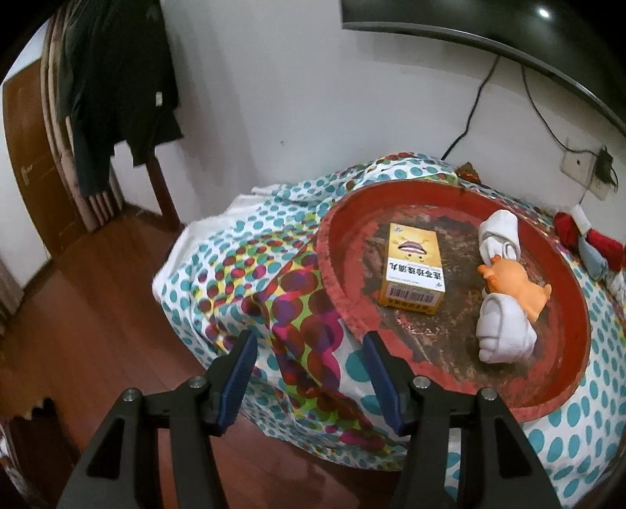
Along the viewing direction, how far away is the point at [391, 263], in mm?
190 millimetres.

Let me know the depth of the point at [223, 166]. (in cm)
The depth is 81.8 centimetres.

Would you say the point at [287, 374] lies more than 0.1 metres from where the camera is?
yes

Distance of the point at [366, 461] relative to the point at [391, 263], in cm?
It comes to 44.4 centimetres.

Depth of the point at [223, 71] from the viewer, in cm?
Somewhere near 54.2 centimetres.

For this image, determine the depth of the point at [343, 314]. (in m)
Estimated at 0.145 metres.

